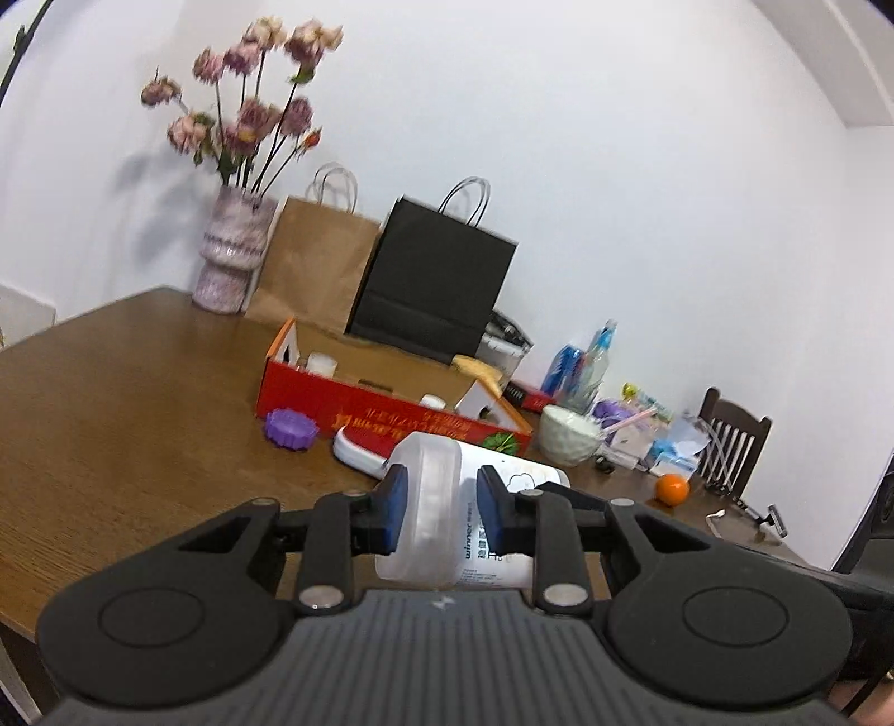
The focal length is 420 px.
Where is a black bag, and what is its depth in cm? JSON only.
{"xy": [436, 278], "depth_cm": 80.0}
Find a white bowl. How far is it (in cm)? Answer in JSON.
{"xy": [567, 442], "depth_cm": 64.9}
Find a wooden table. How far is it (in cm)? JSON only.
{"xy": [140, 401], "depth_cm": 34.6}
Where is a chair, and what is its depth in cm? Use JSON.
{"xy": [732, 442], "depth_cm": 115.9}
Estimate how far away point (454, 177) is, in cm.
84.9
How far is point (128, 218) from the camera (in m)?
0.71
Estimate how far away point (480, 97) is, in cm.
79.7
